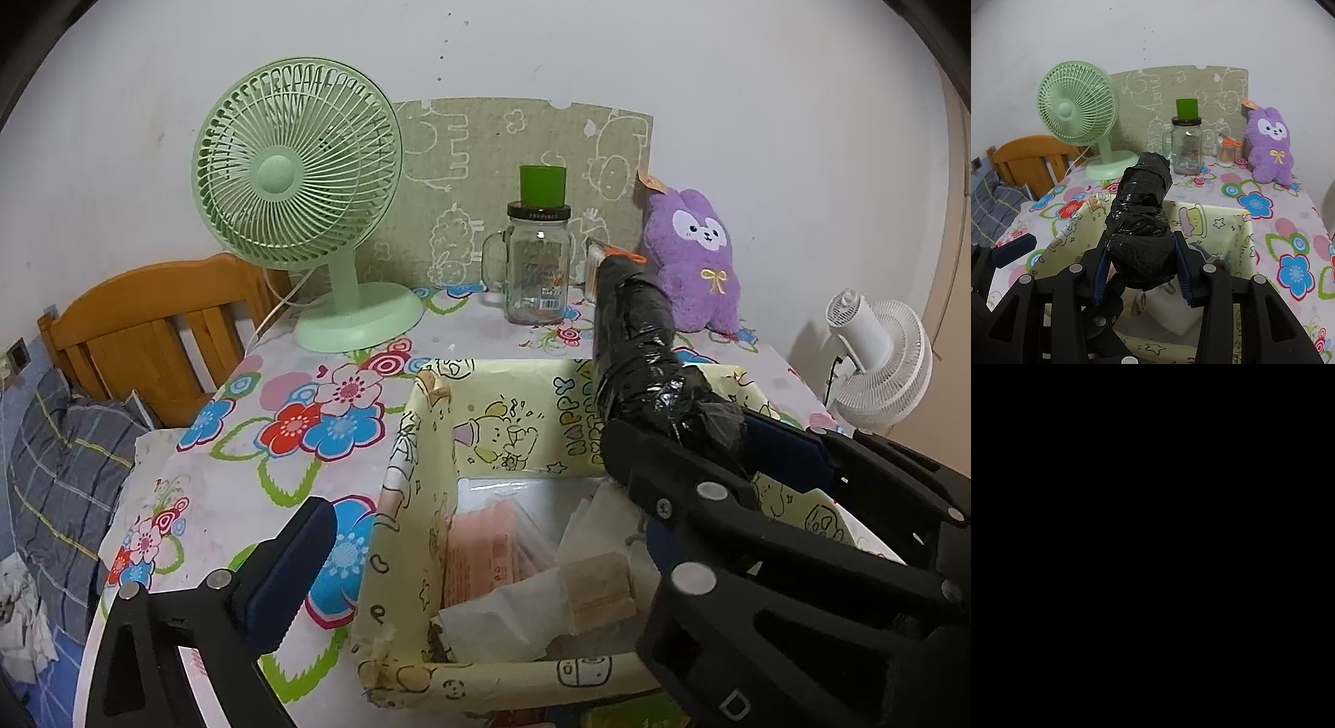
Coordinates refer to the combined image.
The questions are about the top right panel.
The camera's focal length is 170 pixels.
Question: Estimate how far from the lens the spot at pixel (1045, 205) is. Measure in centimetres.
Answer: ~38.3 cm

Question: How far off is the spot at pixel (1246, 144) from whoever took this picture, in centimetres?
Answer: ~47.9 cm

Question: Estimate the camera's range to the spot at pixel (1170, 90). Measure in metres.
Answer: ~0.467 m

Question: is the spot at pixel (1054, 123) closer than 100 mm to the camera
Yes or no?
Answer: no

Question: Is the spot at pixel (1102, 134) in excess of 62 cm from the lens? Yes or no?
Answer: no

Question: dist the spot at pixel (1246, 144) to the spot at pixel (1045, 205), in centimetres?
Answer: ~61.0 cm

